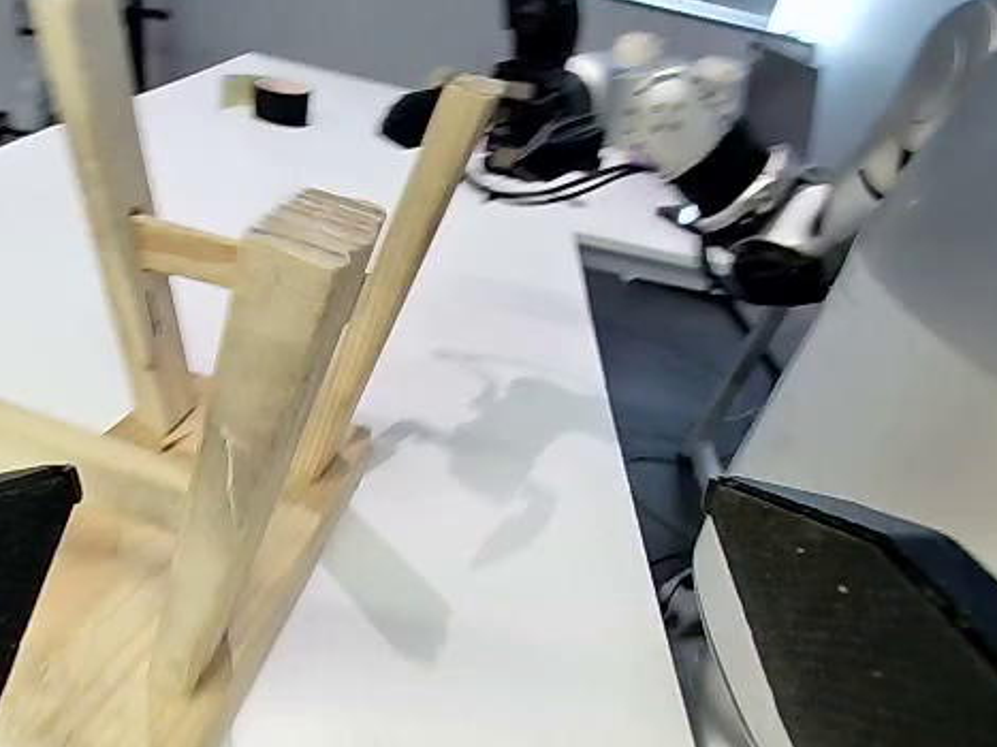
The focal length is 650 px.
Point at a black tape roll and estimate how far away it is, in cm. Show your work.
Location: (276, 99)
Opposite edges: (255, 102), (308, 102)
Span in the image = 308 - 255 = 53 px
Real span ~ 8.1 cm
Distance from the camera = focal length * real span / span in the image = 650 * 8.1 / 53 = 99.3 cm
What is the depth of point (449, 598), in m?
0.345
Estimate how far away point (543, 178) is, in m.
0.411
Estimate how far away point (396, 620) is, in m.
0.329
